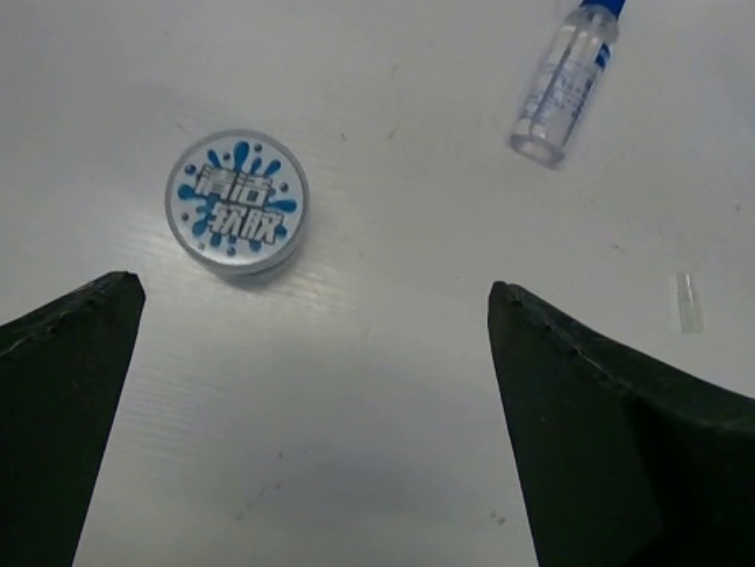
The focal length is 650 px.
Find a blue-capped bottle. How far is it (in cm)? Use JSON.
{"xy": [575, 61], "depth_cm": 34.8}
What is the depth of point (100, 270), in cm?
34.2
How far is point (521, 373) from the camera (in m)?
0.122
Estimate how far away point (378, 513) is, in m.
0.332
